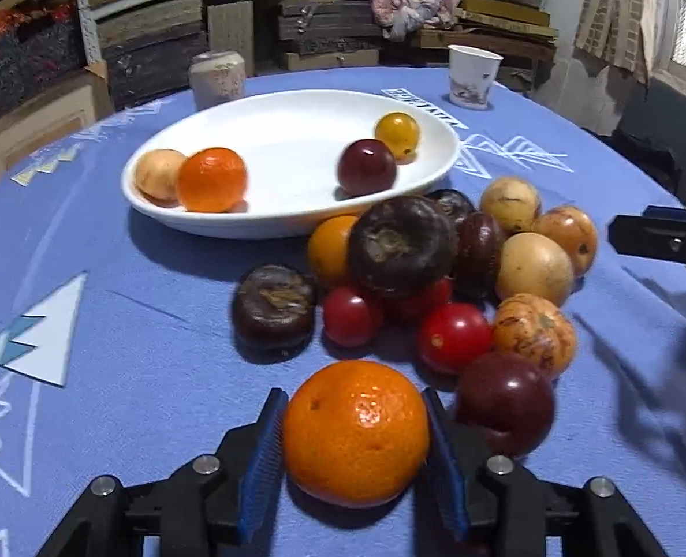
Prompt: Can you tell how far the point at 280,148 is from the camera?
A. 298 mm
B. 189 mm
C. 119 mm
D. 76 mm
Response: A

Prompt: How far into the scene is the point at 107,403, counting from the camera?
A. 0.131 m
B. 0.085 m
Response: A

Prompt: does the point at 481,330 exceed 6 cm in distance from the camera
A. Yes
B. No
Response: A

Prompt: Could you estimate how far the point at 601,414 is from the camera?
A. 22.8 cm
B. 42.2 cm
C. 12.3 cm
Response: C

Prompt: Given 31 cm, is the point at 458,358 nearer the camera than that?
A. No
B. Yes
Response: B

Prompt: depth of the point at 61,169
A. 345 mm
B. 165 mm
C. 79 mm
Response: A

